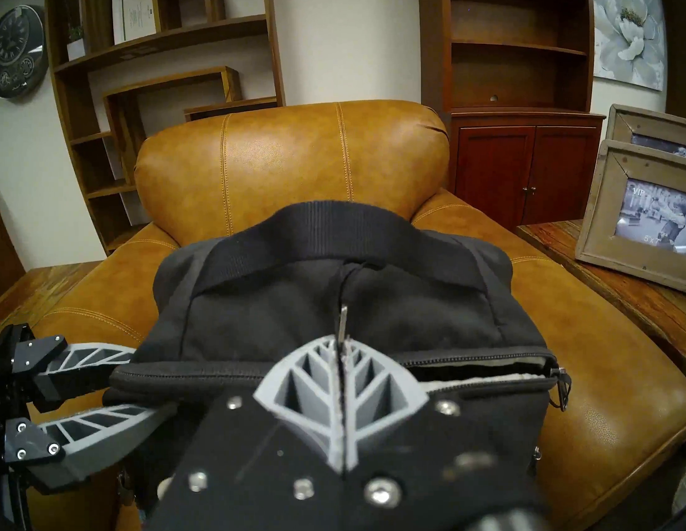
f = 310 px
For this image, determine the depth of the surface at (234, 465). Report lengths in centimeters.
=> 5.8
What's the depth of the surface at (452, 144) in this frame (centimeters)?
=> 135.3
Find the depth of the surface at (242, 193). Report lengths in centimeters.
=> 68.0
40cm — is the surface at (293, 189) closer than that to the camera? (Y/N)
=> N
